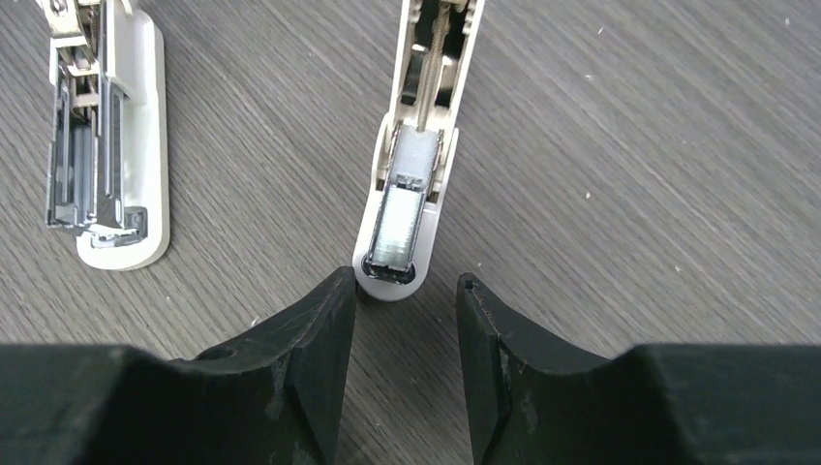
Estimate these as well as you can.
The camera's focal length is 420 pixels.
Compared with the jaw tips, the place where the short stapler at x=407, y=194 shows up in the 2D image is higher.
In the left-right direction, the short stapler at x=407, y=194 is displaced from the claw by 0.1 centimetres right.
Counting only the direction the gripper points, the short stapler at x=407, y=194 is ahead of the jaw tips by 2.2 centimetres.
